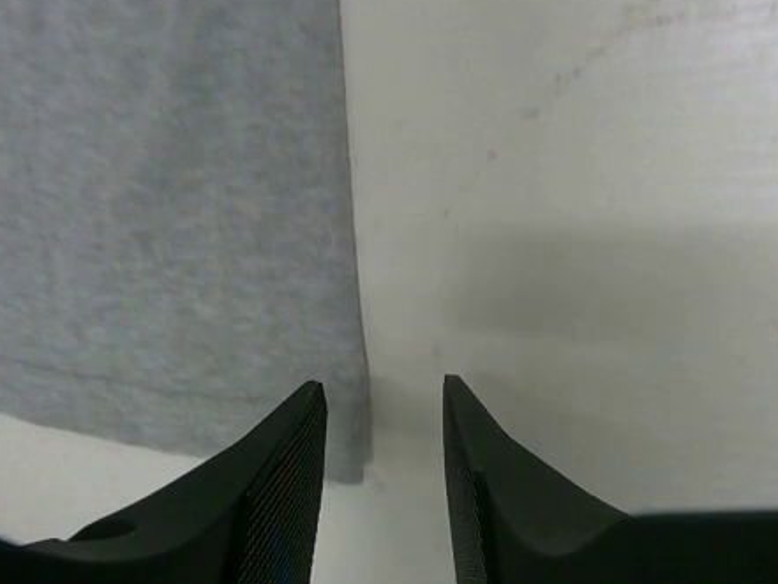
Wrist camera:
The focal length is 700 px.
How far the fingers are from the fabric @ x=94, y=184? 11.5 cm away.
